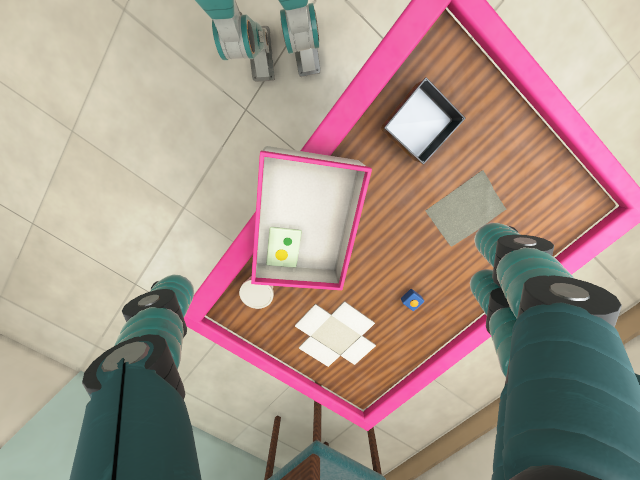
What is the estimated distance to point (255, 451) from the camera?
214.8 cm

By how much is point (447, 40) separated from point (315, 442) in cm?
176.9

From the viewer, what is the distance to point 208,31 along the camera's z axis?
114.3 cm

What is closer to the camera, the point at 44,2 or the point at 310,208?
the point at 310,208

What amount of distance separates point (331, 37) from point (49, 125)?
1.39 m

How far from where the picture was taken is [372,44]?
1.15 meters

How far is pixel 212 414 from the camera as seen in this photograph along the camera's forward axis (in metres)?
2.00

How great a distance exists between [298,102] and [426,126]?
31.93 inches

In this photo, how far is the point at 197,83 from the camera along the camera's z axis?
3.981 ft

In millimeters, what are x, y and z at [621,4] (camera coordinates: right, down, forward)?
(1233, -963, 1097)

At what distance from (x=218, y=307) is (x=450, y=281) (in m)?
0.67

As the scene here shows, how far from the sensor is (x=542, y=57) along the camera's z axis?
116.6 cm

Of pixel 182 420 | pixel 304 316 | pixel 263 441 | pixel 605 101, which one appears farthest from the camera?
pixel 263 441

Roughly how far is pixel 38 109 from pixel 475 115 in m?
1.82

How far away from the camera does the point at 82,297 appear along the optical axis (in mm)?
1634

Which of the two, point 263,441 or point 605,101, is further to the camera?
point 263,441

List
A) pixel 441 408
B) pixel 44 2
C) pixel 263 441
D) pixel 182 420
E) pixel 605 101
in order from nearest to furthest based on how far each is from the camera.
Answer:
pixel 182 420 → pixel 44 2 → pixel 605 101 → pixel 441 408 → pixel 263 441

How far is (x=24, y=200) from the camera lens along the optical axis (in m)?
1.42

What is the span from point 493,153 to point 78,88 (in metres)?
1.69

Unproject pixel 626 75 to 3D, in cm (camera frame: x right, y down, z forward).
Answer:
(135.6, -72.8, 118.7)

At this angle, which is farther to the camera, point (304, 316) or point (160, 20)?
point (160, 20)

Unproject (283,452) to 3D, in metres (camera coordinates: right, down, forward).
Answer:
(-0.292, 1.702, 2.149)

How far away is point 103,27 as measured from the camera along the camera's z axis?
1.14m
